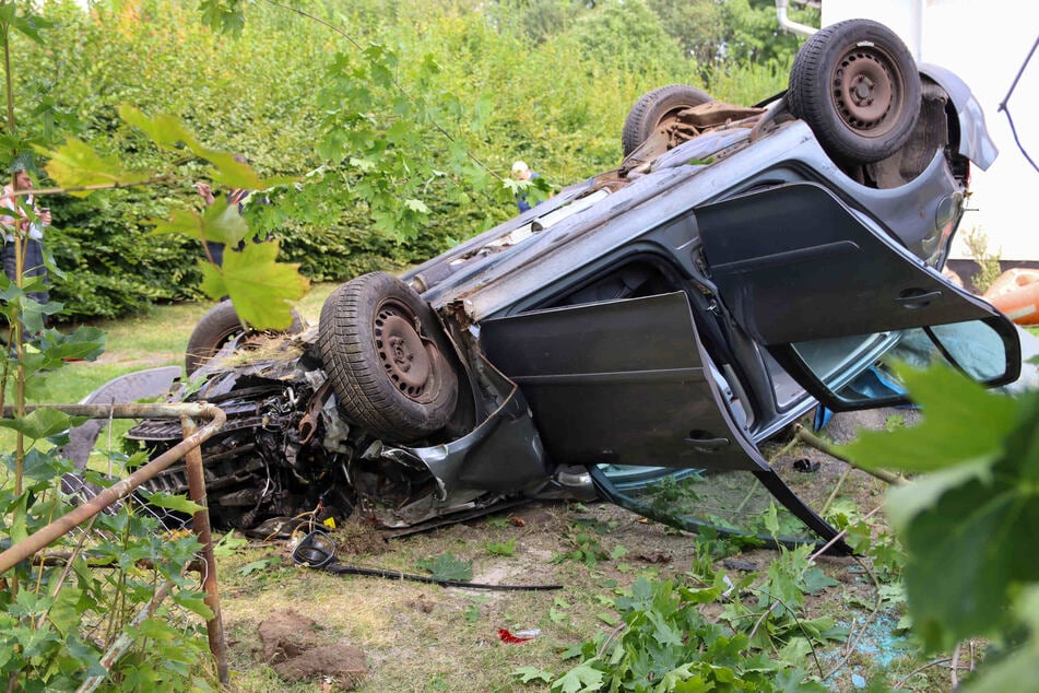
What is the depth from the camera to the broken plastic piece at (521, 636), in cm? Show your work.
Edge pixels: (496, 633), (540, 635)
Real span parallel to the image plane ≈ 16.2 cm
Span in the image = √((540 - 496)² + (635 - 633)²) = 44 px
Focal length ≈ 940 px
Depth = focal length · real span / span in the image = 940 · 16.2 / 44 = 346.1 cm
